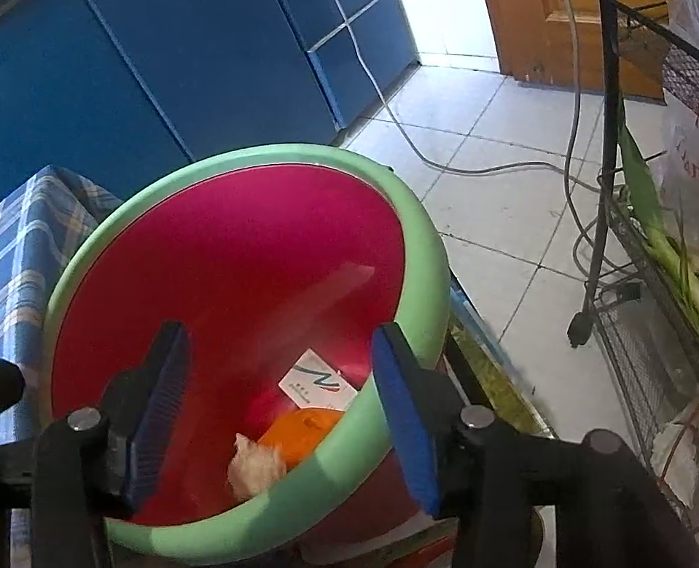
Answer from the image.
1. Is the small carton @ <321, 388> out past 200 mm from the camera? Format: JSON
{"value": true}
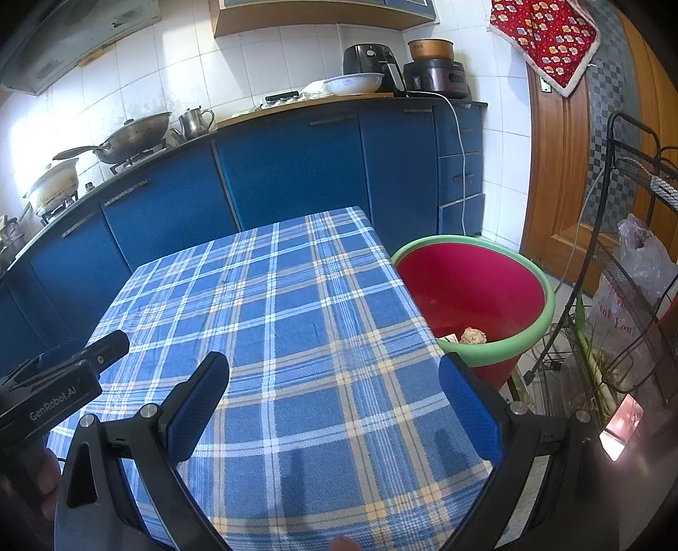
2. Is the crumpled wad @ <473, 335> out past 900 mm from the camera? Format: JSON
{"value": false}
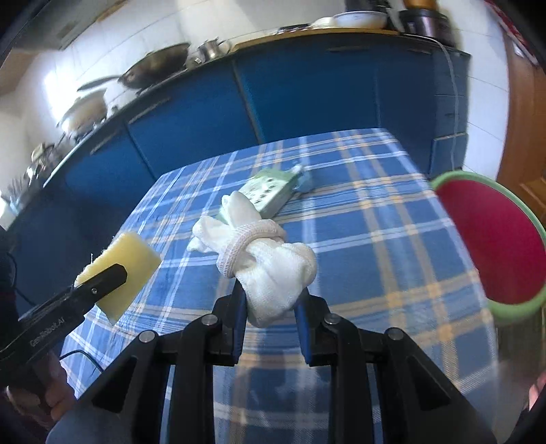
3. Is the bundled white glove @ <273, 266> out past 60 mm from the camera? Format: JSON
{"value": true}
